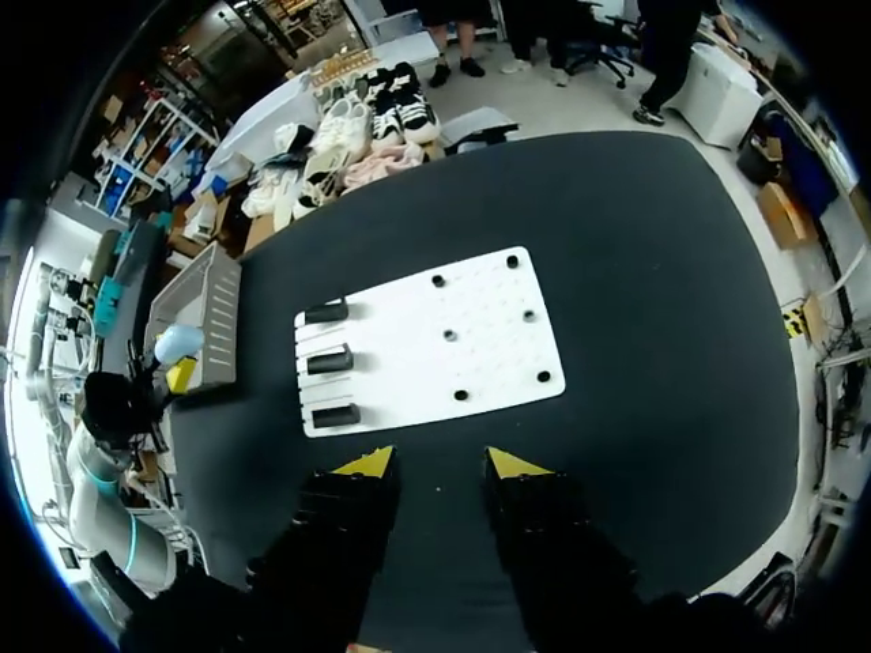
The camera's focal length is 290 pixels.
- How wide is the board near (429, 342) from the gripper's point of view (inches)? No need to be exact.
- around 6 in
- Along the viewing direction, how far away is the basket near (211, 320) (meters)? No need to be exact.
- around 0.34 m
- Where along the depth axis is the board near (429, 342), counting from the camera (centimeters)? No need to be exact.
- around 29 cm
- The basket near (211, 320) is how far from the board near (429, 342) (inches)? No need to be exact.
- around 14 in
